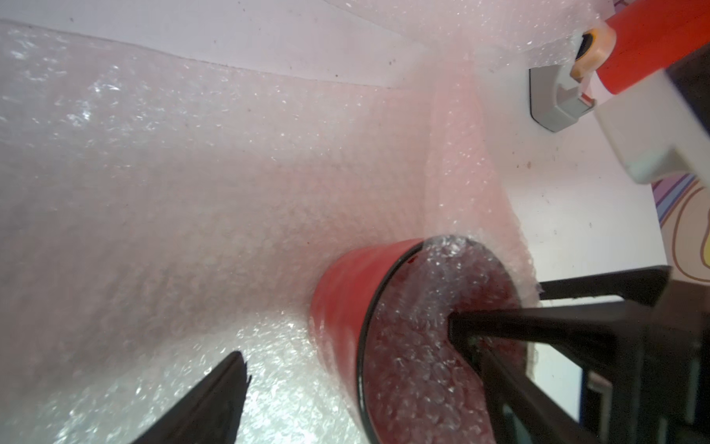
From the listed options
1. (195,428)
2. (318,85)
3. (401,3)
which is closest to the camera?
(195,428)

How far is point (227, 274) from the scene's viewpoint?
15.0cm

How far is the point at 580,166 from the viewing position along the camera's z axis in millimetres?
318

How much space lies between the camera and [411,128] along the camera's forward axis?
8.43 inches

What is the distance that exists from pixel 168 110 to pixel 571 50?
14.20 inches

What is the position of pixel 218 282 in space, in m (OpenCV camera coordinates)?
(-0.075, 0.031, 0.148)

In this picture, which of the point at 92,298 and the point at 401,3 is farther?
the point at 401,3

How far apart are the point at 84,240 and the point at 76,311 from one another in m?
0.03

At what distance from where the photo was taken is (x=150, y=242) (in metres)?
0.14

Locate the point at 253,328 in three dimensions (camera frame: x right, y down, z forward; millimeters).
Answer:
(-58, 57, 153)

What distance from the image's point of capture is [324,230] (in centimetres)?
17.5

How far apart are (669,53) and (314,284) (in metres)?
0.50

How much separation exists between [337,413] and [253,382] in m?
0.06

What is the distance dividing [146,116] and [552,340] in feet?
0.70

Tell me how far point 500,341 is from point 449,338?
0.02m

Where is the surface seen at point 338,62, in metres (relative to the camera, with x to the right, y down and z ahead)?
(-0.012, -0.110, 0.192)

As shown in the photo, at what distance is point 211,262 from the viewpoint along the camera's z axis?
14.8 cm

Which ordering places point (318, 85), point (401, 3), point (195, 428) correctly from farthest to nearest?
point (401, 3)
point (318, 85)
point (195, 428)

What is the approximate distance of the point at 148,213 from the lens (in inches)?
5.44

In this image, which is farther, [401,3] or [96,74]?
[401,3]

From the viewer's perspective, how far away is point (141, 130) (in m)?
0.14

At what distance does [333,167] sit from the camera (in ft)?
0.60
